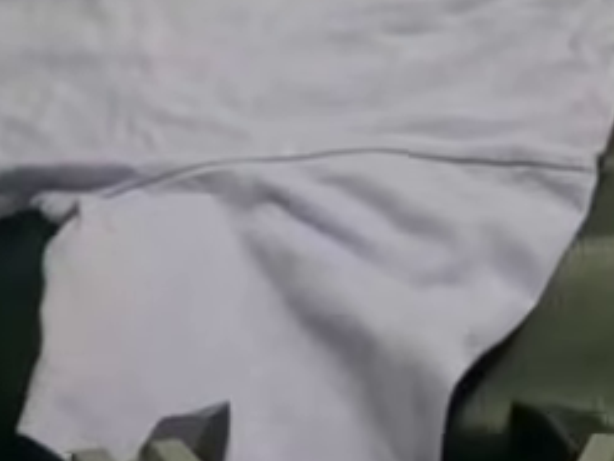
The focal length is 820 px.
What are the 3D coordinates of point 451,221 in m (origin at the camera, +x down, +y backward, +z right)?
(-0.003, -0.277, 0.050)

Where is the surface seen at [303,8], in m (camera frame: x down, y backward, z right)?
(-0.106, -0.391, -0.001)

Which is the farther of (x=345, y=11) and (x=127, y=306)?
(x=345, y=11)

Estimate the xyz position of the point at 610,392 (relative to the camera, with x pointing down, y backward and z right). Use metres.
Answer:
(0.047, -0.231, 0.087)

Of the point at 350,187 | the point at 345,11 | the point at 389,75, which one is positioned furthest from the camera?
the point at 345,11

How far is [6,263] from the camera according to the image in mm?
325

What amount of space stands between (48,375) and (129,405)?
30mm

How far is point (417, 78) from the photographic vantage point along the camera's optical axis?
33.7 cm

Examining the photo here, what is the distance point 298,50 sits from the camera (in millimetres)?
370

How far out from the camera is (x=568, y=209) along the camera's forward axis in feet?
0.90

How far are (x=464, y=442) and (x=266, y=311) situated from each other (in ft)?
0.26

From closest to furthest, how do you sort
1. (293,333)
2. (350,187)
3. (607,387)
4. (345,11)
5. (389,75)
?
(607,387)
(293,333)
(350,187)
(389,75)
(345,11)

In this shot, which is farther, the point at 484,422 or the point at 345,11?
the point at 345,11

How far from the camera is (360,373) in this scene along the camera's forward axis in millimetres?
248

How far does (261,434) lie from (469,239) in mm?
93

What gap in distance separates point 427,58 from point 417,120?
41 millimetres

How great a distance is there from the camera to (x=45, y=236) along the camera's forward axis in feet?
1.07

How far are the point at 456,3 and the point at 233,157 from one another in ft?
0.42

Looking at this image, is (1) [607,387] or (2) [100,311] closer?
(1) [607,387]

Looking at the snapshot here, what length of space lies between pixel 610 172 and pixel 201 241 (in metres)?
0.15

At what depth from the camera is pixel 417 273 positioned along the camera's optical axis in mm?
266

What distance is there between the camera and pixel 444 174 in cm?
29.5

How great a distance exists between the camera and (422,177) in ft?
0.97
